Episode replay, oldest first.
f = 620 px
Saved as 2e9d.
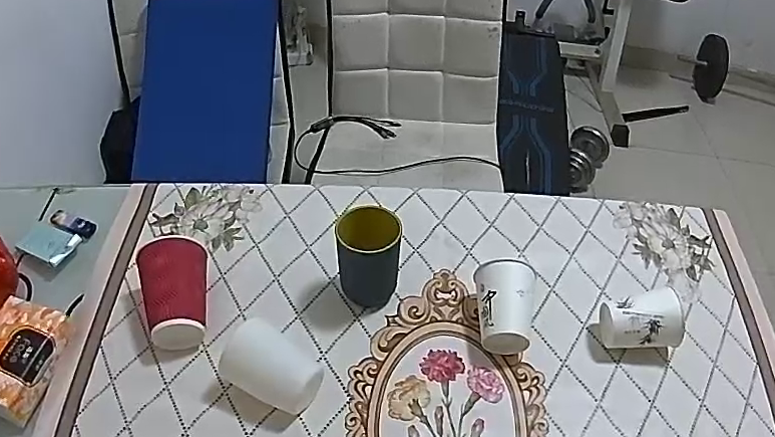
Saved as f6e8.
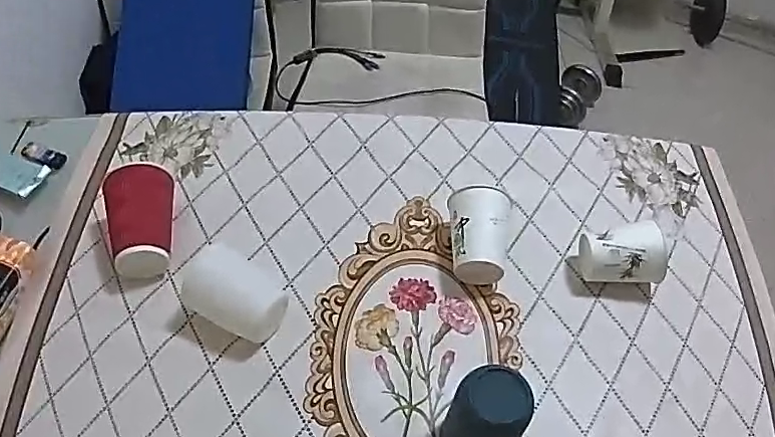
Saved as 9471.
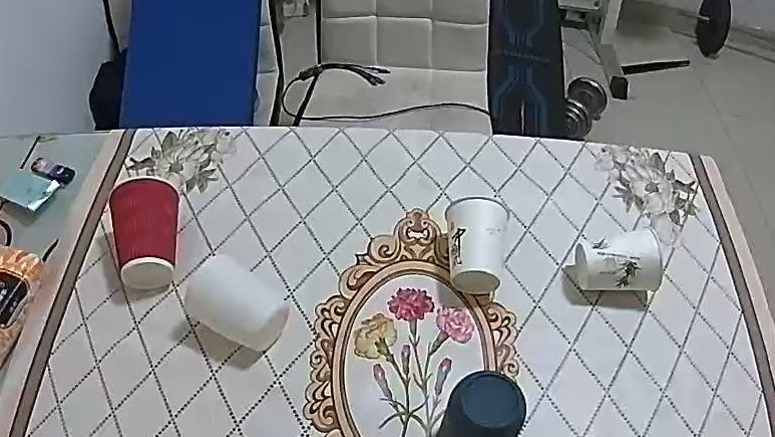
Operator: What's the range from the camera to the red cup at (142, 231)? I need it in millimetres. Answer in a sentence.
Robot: It's about 665 millimeters away.
